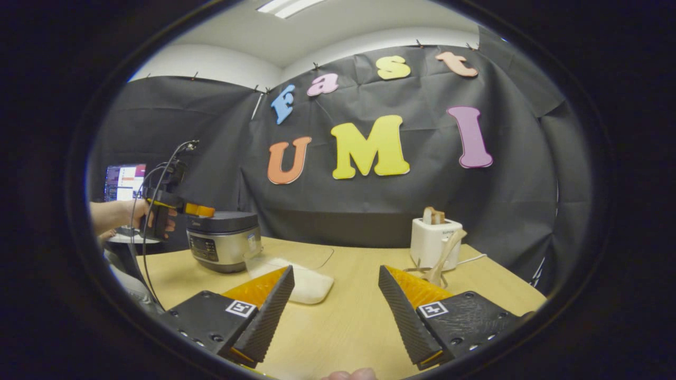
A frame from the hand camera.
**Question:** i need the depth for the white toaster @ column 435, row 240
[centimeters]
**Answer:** 44.5cm.

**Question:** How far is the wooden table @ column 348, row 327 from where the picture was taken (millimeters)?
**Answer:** Looks like 249mm.

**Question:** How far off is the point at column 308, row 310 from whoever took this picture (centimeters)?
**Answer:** It's about 31.1cm away.

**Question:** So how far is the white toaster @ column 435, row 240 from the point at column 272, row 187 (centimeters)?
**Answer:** About 99.9cm.

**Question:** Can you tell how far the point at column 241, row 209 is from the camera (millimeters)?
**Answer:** Roughly 1230mm.

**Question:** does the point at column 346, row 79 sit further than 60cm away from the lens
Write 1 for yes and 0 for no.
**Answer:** 1

